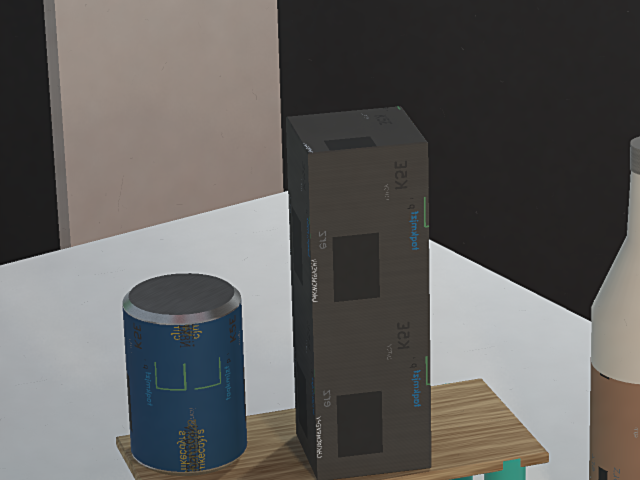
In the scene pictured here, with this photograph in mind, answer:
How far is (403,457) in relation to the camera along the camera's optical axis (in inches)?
63.61

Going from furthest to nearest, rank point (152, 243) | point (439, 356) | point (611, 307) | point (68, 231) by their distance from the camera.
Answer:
point (68, 231) > point (152, 243) > point (439, 356) > point (611, 307)

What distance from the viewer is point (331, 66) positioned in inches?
159.69

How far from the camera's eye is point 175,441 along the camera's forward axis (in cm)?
160.9

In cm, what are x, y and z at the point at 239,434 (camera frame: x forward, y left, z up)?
(163.0, 5.1, -12.2)

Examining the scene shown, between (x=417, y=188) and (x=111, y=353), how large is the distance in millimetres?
602

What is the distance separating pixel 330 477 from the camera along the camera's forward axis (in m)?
1.610

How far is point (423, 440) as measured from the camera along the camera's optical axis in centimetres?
161.4

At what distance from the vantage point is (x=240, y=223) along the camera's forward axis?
2.353 metres

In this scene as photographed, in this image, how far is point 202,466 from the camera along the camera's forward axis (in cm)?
161.7

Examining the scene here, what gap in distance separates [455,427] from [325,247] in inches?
7.46

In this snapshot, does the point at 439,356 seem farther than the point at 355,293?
Yes

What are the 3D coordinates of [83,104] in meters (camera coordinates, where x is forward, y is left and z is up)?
(3.793, 0.346, 0.198)

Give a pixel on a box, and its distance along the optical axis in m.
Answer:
[360, 291], 1.568 m

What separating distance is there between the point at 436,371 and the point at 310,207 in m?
0.529

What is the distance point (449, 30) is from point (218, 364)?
2400mm

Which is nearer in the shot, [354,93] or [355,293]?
[355,293]

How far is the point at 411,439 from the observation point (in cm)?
161.2
